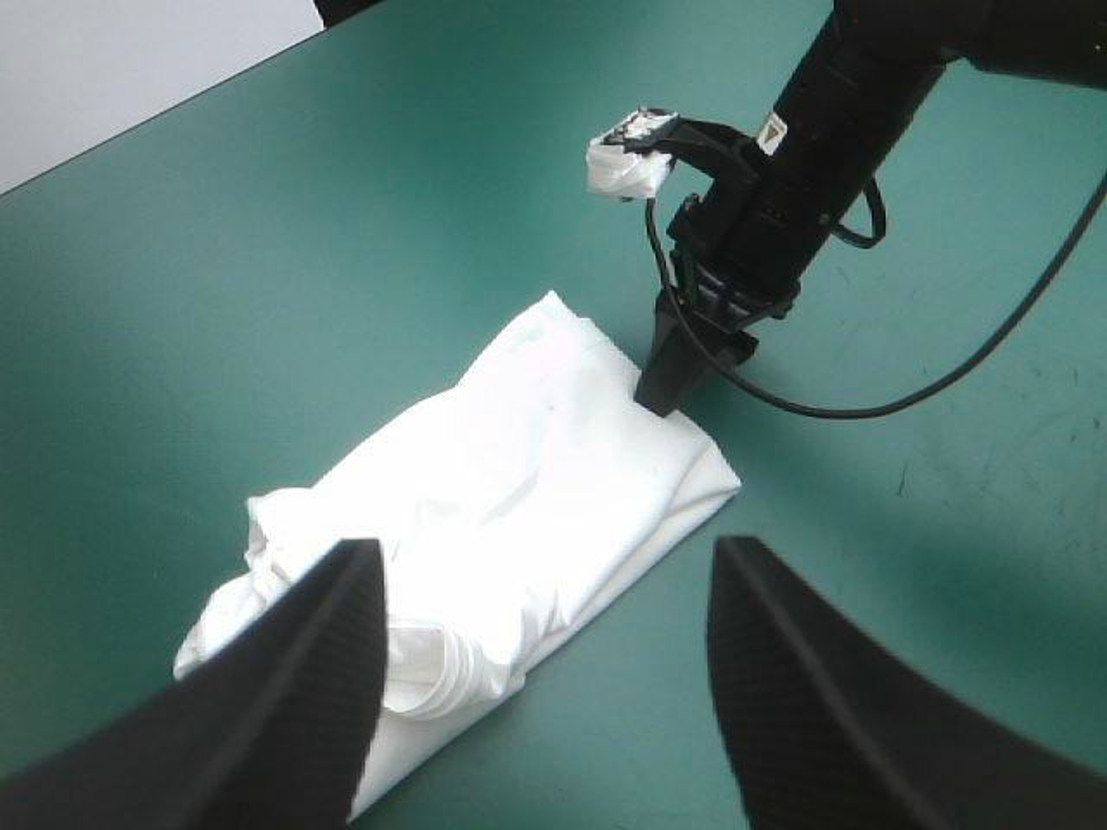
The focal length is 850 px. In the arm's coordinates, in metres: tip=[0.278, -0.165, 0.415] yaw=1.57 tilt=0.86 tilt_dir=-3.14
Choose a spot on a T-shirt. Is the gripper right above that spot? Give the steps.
T-shirt: pixel (502, 485)
Going straight down, the gripper lands at: (560, 767)
Offset right in the image ≈ -0.028 m
Offset up in the image ≈ 0.141 m
Image right, in the arm's axes = (cos(yaw), sin(yaw)) = (cos(1.57), sin(1.57)) = (0.001, 1.000)
Image up, in the arm's axes = (-sin(yaw), cos(yaw)) = (-1.000, 0.001)
Move = offset right * image right + offset up * image up = -0.028 * (0.001, 1.000) + 0.141 * (-1.000, 0.001) = (-0.141, -0.028) m
Target = tip + move = (0.278, -0.165) + (-0.141, -0.028) = (0.137, -0.193) m
Distance to move = sqrt((-0.141)^2 + (-0.028)^2) = 0.144 m
Lined up (within 0.02 m)? 0.144 >= 0.02, so no
